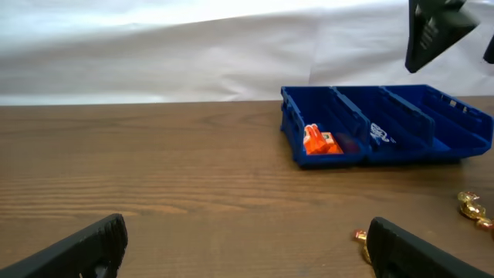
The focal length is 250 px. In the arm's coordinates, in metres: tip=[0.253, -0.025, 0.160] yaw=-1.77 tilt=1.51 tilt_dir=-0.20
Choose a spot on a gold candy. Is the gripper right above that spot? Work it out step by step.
Gold candy: at (360, 234)
Where the gripper would land: below the image
Error right in the image: about 0.130 m
Error up in the image: about 0.133 m
Image right, in the arm's axes = (cos(yaw), sin(yaw)) = (cos(-1.77), sin(-1.77)) = (-0.198, -0.980)
Image up, in the arm's axes = (-sin(yaw), cos(yaw)) = (0.980, -0.198)
Move = error right * image right + error up * image up = 0.130 * (-0.198, -0.980) + 0.133 * (0.980, -0.198) = (0.105, -0.154) m
Target = tip + move = (0.253, -0.025) + (0.105, -0.154) = (0.358, -0.179) m
Distance to move = sqrt(0.105^2 + (-0.154)^2) = 0.186 m
Lined up (within 0.02 m)? 0.186 >= 0.02, so no
